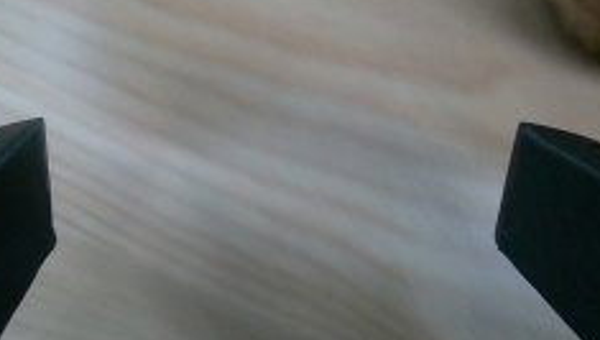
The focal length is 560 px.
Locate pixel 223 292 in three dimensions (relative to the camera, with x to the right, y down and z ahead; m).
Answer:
(-0.018, 0.028, 0.126)

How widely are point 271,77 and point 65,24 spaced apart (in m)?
0.06

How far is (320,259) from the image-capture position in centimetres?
13.1

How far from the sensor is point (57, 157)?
0.444ft

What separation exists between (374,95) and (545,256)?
0.07 m

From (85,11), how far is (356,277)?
10.6cm

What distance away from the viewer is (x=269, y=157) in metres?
0.14

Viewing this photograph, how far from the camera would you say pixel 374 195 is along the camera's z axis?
13.8 centimetres

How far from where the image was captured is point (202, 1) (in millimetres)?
158

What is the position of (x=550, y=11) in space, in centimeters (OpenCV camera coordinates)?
(7.0, -4.5, 16.4)

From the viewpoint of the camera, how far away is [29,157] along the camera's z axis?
0.08 metres

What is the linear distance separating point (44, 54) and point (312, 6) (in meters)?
0.08

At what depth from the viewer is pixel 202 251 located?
0.13 metres

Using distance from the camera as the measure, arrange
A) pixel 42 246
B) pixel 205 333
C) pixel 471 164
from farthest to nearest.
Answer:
pixel 471 164 → pixel 205 333 → pixel 42 246

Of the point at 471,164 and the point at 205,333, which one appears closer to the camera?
the point at 205,333

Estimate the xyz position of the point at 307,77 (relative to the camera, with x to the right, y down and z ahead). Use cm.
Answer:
(0.2, -2.5, 15.0)

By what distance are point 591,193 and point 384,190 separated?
0.210ft

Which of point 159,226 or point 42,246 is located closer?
point 42,246

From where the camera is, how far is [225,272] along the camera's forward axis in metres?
0.13

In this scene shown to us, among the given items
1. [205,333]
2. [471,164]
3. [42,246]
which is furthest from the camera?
[471,164]

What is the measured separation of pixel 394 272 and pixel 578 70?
7.6 centimetres

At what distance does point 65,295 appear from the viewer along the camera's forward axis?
123 mm

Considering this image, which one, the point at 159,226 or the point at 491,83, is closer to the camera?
the point at 159,226
